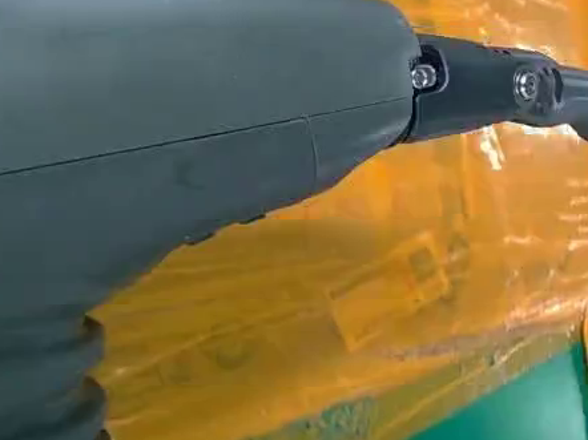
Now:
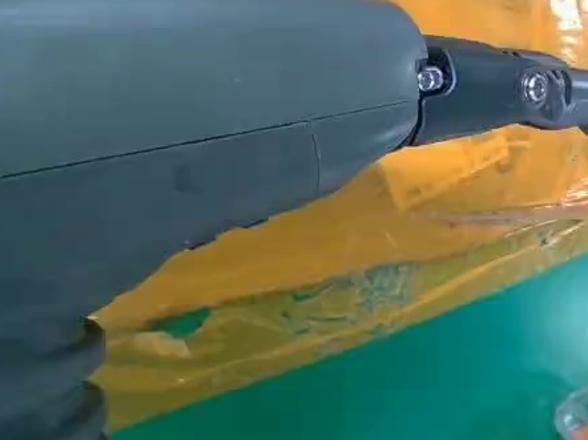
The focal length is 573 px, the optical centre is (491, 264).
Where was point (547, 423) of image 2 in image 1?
out of view
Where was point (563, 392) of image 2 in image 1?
out of view
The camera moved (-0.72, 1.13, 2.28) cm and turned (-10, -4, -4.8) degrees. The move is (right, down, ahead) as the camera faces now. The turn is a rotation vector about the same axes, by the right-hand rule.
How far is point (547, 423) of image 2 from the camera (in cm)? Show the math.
In image 1: out of view, so can't triangulate
Depth ≈ 32.5 cm
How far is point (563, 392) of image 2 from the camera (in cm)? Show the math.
In image 1: out of view, so can't triangulate
Depth ≈ 33.3 cm
